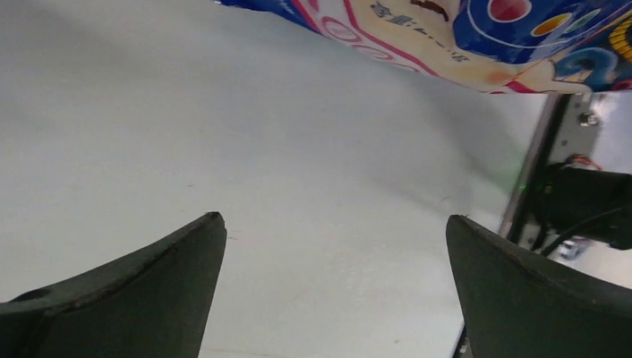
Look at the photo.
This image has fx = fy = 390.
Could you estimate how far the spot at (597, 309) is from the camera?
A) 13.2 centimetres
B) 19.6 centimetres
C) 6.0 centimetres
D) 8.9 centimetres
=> C
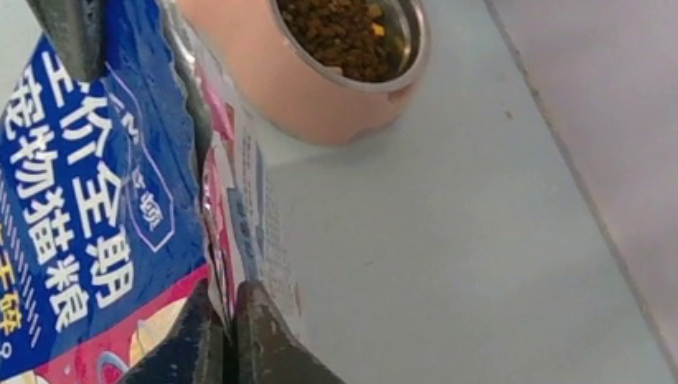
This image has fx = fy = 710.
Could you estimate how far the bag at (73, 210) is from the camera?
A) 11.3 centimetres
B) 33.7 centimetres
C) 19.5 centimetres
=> C
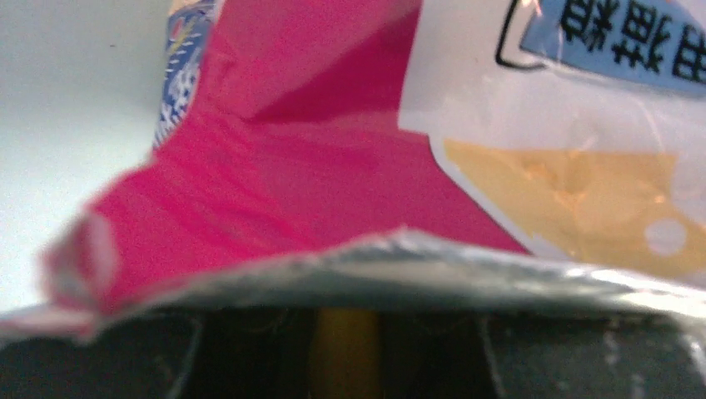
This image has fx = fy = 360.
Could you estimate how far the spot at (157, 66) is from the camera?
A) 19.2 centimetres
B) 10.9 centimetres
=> A
